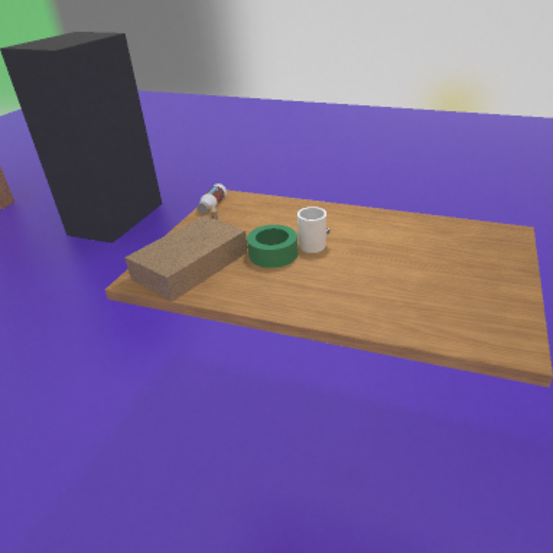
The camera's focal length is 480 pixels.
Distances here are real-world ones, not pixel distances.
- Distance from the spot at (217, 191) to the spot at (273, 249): 0.37 metres
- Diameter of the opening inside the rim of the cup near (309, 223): 0.06 metres
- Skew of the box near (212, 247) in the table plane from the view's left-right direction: 51°
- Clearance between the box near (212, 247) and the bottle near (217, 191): 0.11 metres
